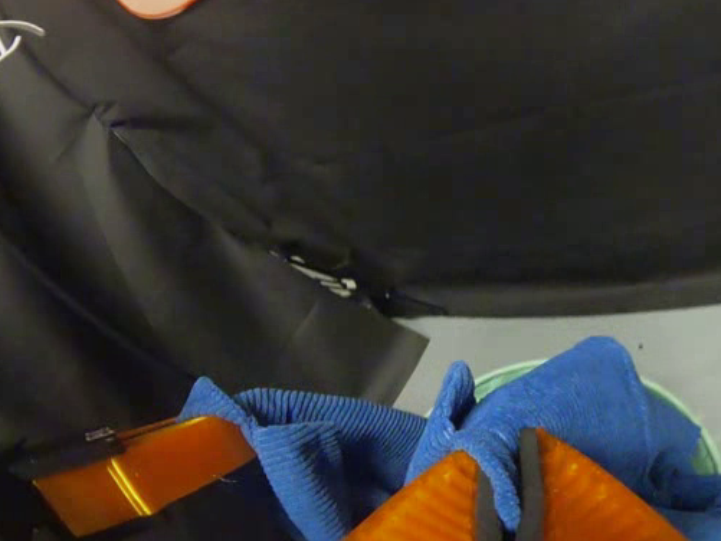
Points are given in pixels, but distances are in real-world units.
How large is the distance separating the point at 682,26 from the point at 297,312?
3.187ft

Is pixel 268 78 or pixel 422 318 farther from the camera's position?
pixel 422 318

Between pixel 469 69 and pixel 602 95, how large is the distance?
0.195 m

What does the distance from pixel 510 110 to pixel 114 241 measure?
837 mm

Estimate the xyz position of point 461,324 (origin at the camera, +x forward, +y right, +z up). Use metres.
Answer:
(1.231, 0.271, -0.169)

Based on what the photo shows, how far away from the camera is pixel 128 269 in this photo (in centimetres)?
92.6

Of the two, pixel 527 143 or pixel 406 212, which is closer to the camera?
pixel 527 143

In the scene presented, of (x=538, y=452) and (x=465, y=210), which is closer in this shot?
(x=538, y=452)

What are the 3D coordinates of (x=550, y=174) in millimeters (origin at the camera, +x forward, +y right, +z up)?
(697, 309, 181)

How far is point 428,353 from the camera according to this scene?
1.221m

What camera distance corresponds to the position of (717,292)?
824mm

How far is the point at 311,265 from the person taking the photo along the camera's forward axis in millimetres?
1056

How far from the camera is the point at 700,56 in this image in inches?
16.65

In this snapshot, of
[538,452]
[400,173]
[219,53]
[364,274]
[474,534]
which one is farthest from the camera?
[364,274]

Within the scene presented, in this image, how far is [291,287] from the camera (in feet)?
3.445

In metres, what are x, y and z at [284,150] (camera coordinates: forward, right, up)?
(0.815, -0.149, 0.242)

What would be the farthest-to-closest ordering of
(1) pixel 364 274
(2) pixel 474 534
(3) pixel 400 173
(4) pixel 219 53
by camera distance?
(1) pixel 364 274 → (3) pixel 400 173 → (4) pixel 219 53 → (2) pixel 474 534

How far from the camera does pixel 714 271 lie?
0.775m

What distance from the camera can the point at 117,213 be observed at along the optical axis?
34.99 inches

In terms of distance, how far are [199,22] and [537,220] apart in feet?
2.368

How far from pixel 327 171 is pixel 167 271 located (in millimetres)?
437

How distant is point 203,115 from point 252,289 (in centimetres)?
43.5

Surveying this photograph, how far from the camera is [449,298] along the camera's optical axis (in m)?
1.114
